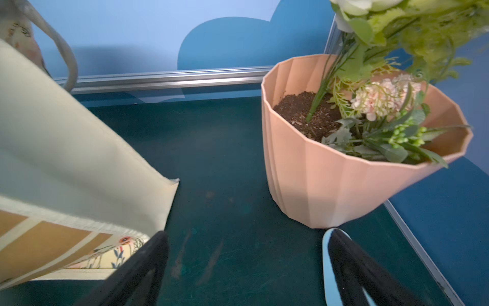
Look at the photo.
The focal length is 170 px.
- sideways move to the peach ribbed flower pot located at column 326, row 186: Right by 0.082 m.
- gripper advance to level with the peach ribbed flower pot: 0.074 m.
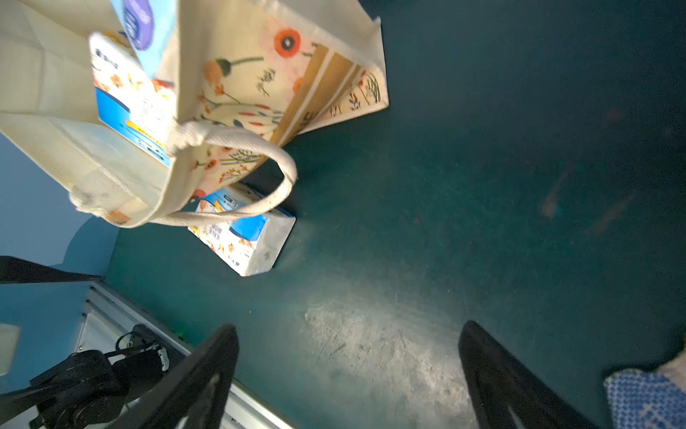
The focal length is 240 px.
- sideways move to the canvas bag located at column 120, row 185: Left by 0.216 m.
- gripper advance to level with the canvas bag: 0.151 m.
